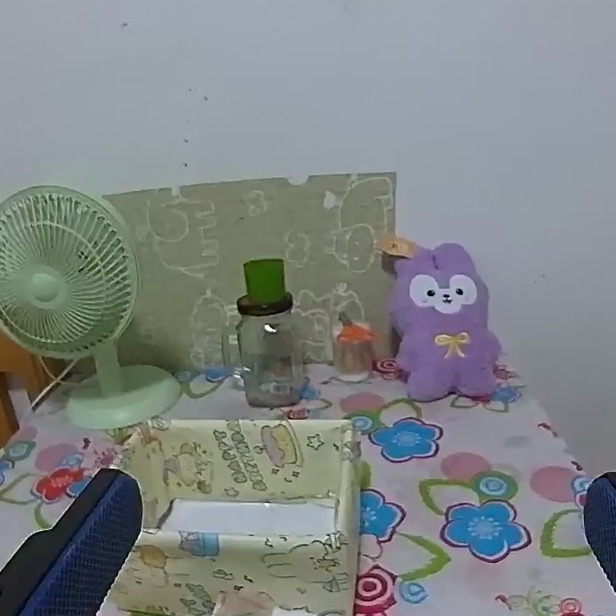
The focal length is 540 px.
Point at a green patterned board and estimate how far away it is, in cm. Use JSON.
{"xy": [194, 235], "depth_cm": 75.9}
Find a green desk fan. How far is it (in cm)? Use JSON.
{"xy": [54, 258], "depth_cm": 52.5}
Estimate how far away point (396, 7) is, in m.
0.662
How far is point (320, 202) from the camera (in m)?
0.754
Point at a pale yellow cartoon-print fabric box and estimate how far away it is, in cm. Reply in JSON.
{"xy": [261, 462], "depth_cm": 46.5}
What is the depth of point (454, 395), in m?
0.699
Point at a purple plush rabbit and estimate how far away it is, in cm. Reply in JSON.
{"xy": [450, 352], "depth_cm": 67.7}
